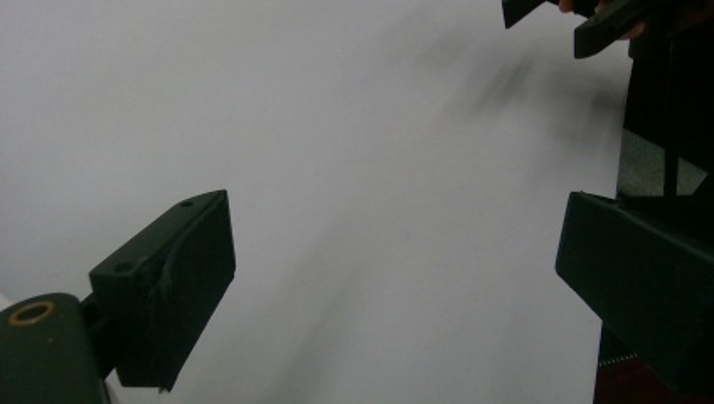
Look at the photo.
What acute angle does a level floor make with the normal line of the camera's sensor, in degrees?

51

